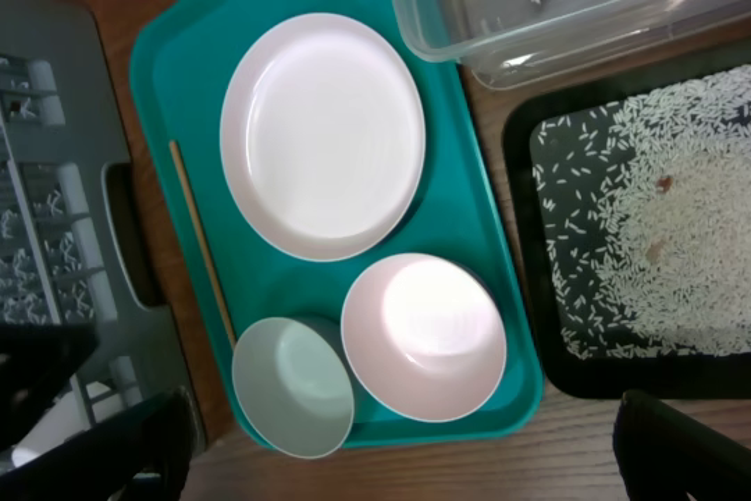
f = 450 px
**Where is the dish rack located at <54, 270> left-right relative to the gripper fingers, and how far?
A. right 30.7 cm B. left 30.7 cm**
B. left 30.7 cm

**Determine the left-right offset of the white bowl located at <423, 329> from the fingertips.**
right 1.5 cm

**In gripper-forward terms, how far away is the white bowl located at <423, 329> from the tips?
A. 22.2 cm B. 31.5 cm C. 44.9 cm D. 15.6 cm**
A. 22.2 cm

